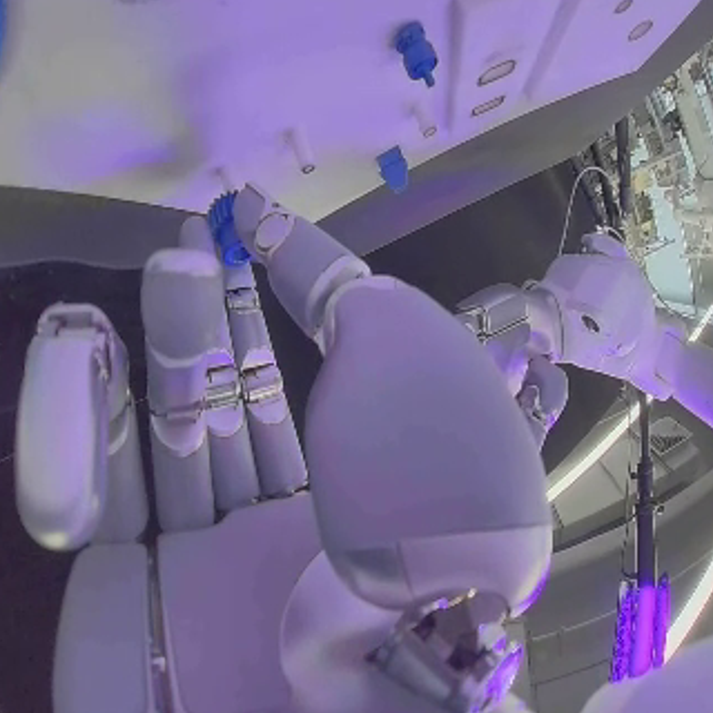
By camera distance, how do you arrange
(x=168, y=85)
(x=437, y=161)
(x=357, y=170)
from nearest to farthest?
(x=168, y=85), (x=357, y=170), (x=437, y=161)

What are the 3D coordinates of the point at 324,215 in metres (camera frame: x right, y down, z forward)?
(-0.032, -0.116, 0.293)

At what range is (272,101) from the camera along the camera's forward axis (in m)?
0.11

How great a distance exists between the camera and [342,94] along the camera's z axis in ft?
0.41

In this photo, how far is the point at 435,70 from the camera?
12.8 centimetres

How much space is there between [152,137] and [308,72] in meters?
0.07

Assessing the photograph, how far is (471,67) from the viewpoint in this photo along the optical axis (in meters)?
0.12

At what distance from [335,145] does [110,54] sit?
0.459ft

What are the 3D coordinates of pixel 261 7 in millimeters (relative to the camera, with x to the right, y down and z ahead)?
(-26, -85, 63)

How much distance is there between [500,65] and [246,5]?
136 mm

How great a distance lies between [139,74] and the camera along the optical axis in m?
0.06

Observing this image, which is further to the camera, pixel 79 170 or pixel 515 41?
pixel 515 41

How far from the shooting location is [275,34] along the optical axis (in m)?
0.07

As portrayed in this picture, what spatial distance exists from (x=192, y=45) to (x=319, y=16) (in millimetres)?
44

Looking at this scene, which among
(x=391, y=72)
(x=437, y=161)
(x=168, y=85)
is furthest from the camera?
(x=437, y=161)

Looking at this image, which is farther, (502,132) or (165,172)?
(502,132)

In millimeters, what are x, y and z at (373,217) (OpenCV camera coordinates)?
(25, -151, 392)

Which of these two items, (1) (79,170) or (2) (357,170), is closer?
(1) (79,170)

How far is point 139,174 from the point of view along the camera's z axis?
10.5cm

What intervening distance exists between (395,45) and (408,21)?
1.3 cm

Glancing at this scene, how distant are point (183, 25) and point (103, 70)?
0.090 ft

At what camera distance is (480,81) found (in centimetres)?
13.6

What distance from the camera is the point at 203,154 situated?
0.12 meters
